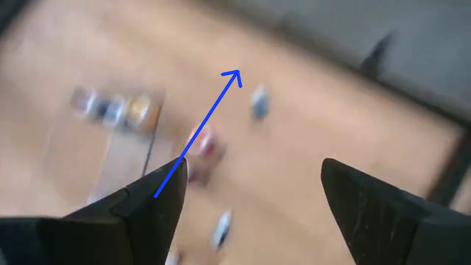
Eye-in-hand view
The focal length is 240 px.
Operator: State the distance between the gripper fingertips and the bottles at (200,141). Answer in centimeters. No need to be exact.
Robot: approx. 22 cm
